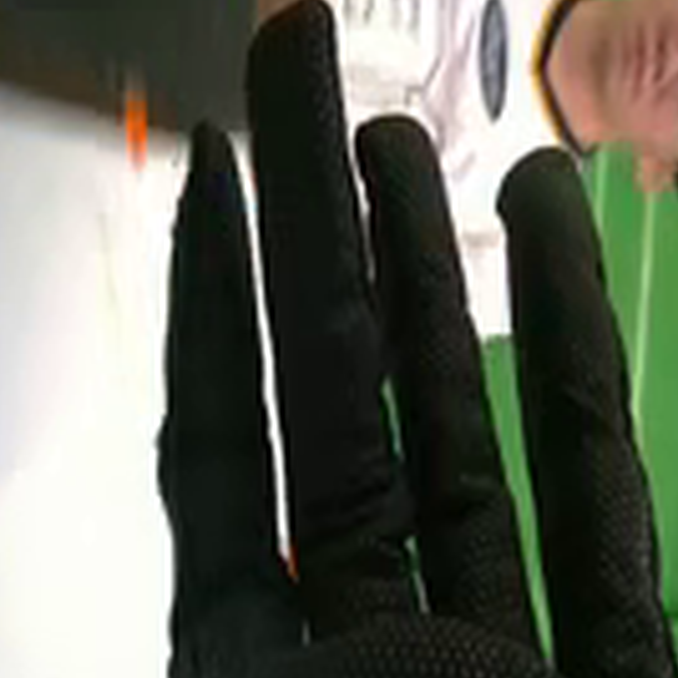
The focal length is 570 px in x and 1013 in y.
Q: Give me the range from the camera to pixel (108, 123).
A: 9.0 in
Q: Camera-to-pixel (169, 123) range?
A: 10.5 in
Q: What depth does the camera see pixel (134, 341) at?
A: 9.7 in
